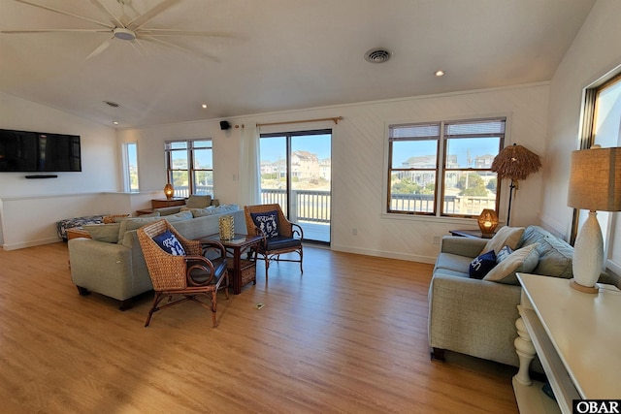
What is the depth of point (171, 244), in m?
2.714
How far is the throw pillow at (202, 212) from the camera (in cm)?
382.8
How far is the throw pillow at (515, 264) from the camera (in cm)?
195.6
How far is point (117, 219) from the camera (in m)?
3.768
